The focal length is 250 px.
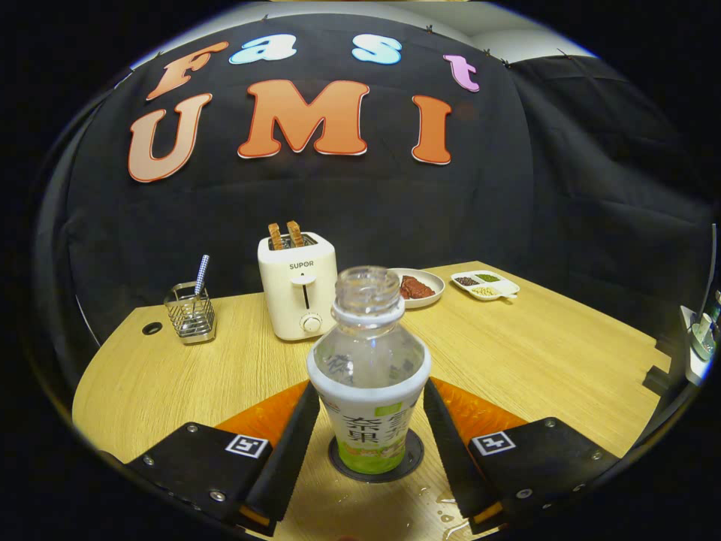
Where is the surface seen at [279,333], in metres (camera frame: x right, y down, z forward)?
(-0.129, 0.113, 0.361)

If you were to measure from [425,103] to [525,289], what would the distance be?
2.430 ft

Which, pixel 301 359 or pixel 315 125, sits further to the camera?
pixel 315 125

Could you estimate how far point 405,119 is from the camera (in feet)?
2.024

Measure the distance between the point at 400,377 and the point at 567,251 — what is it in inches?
45.29

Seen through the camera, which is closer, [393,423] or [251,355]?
[393,423]

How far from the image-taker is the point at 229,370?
0.944 feet

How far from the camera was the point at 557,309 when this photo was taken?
1.442 feet

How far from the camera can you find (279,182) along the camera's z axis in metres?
0.560

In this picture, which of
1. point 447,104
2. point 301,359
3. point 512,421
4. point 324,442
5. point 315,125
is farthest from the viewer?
point 447,104

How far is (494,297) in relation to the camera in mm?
489

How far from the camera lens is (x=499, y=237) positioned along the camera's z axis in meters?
0.882

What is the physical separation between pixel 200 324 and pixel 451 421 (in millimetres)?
404

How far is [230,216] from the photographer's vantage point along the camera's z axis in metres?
0.541

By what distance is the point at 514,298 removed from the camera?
1.627 feet

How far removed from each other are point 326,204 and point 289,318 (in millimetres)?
389

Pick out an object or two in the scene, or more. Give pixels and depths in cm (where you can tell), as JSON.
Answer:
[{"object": "wooden table", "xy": [545, 360], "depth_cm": 28.9}, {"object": "divided dish", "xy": [485, 284], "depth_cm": 53.8}, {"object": "wire holder", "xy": [190, 312]}, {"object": "white toaster", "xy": [298, 290], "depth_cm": 33.9}, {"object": "dark round coaster", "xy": [409, 460], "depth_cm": 16.3}]

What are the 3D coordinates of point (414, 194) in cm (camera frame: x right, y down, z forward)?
(16.3, -26.5, 70.4)
